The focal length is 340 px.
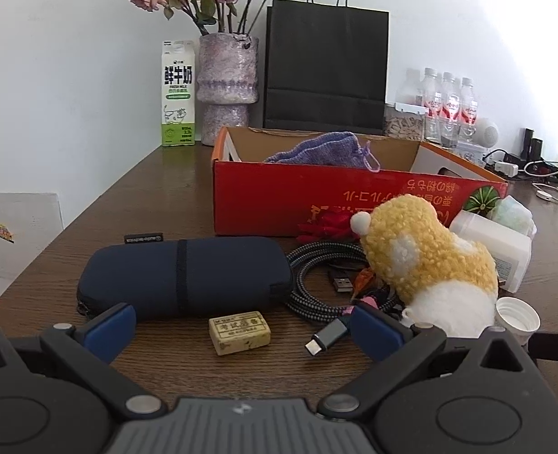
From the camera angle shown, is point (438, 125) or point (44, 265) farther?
point (438, 125)

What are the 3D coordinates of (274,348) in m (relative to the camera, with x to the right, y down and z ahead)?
(-0.002, 0.071, 0.189)

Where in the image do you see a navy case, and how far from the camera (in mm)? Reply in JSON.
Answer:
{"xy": [184, 276], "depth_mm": 196}

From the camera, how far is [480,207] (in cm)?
32.9

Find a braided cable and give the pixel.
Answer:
(314, 286)

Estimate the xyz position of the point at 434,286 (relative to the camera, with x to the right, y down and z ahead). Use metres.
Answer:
(0.090, 0.034, 0.178)

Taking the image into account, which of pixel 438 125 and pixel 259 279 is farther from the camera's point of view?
pixel 438 125

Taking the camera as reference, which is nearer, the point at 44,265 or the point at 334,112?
the point at 44,265

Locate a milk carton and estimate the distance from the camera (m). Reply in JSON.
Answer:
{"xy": [179, 93], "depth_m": 0.654}

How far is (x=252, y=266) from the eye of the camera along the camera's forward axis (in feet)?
0.696

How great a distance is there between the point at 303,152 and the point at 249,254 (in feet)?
0.349

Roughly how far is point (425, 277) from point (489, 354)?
10.9 centimetres

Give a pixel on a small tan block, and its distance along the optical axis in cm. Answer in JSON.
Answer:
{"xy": [239, 332], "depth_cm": 18.2}

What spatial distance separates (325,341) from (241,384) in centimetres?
5.2

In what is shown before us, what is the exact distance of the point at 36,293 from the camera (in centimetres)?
20.4

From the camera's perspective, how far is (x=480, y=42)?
0.721 metres

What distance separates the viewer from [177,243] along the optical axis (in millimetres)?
224

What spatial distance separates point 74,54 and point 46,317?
786mm

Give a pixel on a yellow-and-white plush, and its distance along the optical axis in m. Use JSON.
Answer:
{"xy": [426, 267], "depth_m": 0.187}

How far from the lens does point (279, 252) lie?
23.2 centimetres

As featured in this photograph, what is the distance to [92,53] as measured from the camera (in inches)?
26.49

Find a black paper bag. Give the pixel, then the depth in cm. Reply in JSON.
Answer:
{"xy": [325, 69], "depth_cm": 64.8}

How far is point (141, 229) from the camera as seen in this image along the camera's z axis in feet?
1.044
